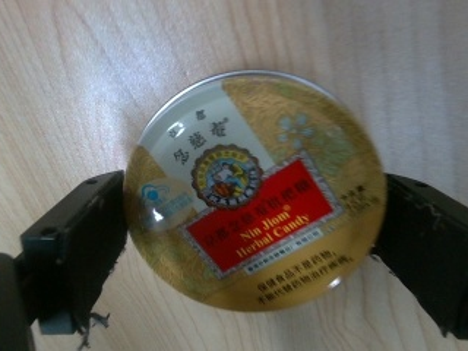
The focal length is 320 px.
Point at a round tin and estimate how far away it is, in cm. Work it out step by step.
Pixel: (255, 192)
Edge pixels: (165, 105), (340, 280)
Size in the image = sqrt((340 - 165)^2 + (280 - 105)^2) = 247 px
Physical size ≈ 6.4 cm
Distance = focal length * physical size / size in the image = 320 * 6.4 / 247 = 8.3 cm
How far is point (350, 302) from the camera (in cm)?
12.8
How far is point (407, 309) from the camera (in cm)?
12.7
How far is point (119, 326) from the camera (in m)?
0.140
